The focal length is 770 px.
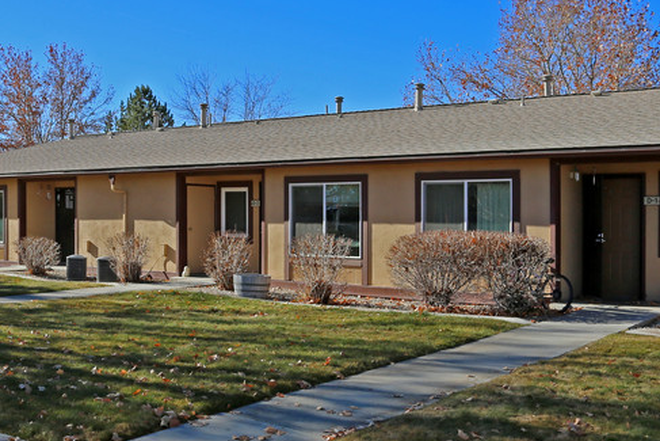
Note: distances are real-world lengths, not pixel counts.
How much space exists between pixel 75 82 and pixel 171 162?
29898 mm

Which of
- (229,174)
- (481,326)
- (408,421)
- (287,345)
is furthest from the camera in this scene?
(229,174)

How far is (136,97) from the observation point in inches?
1927

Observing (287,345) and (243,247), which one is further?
(243,247)

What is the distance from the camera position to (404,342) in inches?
384

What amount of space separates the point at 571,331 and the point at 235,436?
649 centimetres

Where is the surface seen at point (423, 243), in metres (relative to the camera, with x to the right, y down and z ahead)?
(1.58, 0.40, 13.31)

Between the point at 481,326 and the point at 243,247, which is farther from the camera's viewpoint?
the point at 243,247

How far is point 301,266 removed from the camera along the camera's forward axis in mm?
15254

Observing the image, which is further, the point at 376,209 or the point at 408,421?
the point at 376,209

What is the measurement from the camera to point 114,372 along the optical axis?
7651 mm

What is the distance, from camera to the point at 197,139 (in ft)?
69.5

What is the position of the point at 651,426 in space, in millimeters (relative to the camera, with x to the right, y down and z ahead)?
(2492, 1612, 6148)

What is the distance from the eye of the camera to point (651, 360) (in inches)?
349

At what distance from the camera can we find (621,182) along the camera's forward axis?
1443 cm

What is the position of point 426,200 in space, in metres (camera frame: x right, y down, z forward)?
(1.82, -0.39, 14.95)

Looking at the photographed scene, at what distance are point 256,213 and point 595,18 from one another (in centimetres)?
2062

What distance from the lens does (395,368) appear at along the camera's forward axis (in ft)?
27.6

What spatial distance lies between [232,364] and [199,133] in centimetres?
1494

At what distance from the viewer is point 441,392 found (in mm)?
7213

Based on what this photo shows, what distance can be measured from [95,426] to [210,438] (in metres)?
0.93

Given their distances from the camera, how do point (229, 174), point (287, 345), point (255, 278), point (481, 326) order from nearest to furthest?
point (287, 345) < point (481, 326) < point (255, 278) < point (229, 174)

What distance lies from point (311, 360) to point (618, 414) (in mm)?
3319
